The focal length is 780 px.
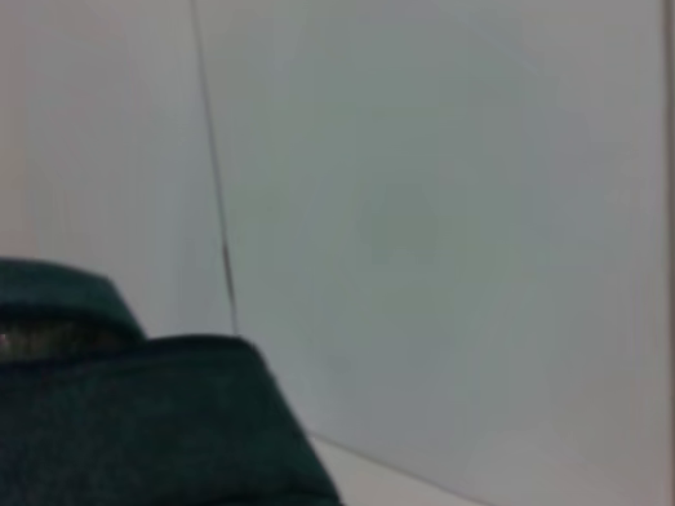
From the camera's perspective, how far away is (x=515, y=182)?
41.0 centimetres

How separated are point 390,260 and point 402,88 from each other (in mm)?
104

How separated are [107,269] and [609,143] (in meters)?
0.503

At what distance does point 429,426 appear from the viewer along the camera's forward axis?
48.5 cm

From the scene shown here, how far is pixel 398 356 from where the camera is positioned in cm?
49.2

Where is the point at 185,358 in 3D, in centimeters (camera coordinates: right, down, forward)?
(-4.2, 2.9, 22.0)

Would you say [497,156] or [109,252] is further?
[109,252]

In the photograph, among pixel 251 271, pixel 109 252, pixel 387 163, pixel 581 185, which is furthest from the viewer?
pixel 109 252

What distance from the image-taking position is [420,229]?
460 mm

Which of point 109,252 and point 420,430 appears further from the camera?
point 109,252

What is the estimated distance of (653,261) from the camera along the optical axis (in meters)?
0.370

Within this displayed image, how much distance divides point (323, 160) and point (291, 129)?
0.035 m

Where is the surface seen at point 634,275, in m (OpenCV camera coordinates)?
(0.144, 0.011, 0.377)

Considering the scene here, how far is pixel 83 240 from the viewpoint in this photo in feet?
2.492

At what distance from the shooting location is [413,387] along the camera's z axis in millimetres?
488

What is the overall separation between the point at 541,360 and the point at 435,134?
0.138 meters

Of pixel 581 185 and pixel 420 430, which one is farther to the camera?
pixel 420 430

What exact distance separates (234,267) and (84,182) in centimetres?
22.2

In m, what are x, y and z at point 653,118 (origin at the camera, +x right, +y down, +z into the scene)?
(0.146, -0.062, 0.359)

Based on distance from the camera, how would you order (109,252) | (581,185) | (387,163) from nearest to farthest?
(581,185), (387,163), (109,252)

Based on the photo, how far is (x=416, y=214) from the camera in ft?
1.510

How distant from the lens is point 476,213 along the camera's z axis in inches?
16.94

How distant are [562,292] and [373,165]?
141 mm
